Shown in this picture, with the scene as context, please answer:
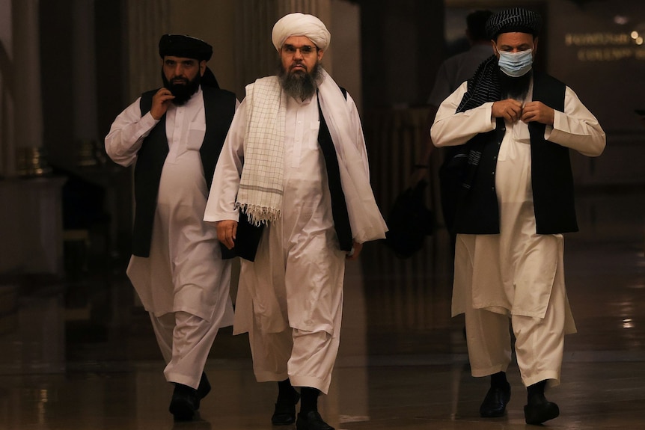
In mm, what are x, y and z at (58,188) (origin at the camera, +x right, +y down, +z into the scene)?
(-2105, -215, 20750)

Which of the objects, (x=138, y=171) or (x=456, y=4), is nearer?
(x=138, y=171)

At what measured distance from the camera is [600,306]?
17.6 metres

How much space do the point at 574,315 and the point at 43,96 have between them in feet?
18.8

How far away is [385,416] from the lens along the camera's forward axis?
12.0 m

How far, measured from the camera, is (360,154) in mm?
11516

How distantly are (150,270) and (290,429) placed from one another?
5.19ft

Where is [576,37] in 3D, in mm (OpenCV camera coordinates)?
(1878, -1317, 19219)

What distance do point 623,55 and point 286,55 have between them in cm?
780

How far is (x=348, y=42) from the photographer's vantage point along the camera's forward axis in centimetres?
1986

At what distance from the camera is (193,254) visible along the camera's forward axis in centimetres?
1234

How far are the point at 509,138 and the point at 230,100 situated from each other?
1728mm

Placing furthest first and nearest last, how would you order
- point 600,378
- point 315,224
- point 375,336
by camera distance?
1. point 375,336
2. point 600,378
3. point 315,224

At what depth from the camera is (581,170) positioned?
752 inches

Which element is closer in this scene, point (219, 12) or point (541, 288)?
point (541, 288)

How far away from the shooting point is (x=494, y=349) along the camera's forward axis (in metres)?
11.9

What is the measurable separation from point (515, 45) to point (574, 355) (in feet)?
12.3

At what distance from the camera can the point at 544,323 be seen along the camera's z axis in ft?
37.2

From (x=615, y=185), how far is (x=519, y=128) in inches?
284

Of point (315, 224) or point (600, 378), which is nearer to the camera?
point (315, 224)

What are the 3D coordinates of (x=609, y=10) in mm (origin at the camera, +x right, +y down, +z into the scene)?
(2120, -1515, 19203)

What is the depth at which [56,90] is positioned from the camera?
21.3 metres

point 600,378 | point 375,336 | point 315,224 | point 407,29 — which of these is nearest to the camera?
point 315,224
